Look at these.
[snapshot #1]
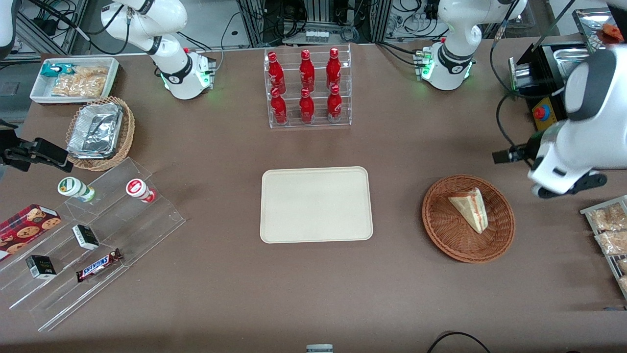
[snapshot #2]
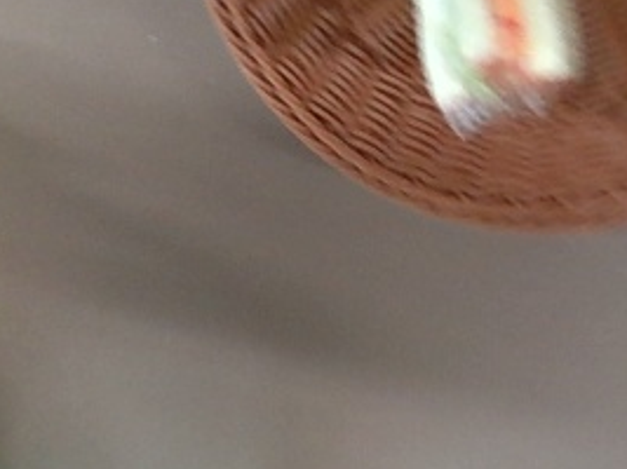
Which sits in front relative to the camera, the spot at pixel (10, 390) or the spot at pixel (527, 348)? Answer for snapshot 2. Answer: Looks like the spot at pixel (527, 348).
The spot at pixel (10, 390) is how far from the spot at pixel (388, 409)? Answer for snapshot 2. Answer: My estimate is 26.3 centimeters.
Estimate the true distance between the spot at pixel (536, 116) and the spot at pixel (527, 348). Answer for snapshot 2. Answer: The distance is about 14.5 centimeters.
